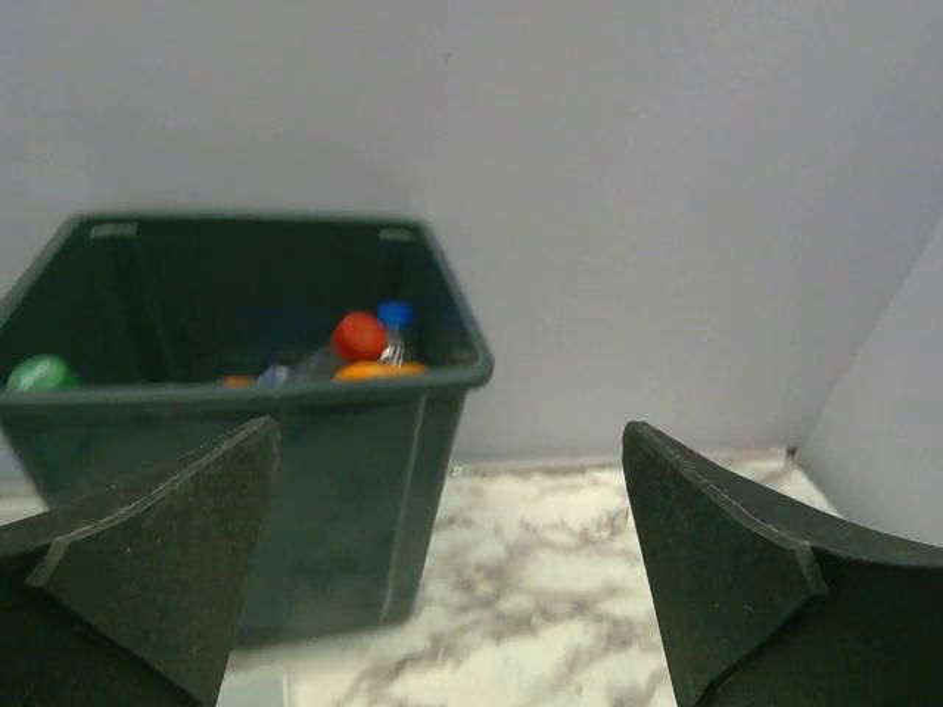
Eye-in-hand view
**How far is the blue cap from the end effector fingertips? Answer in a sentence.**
The gap is 380 millimeters.

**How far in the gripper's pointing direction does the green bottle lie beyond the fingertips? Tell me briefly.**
Estimated 132 millimeters.

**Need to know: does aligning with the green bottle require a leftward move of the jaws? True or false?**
true

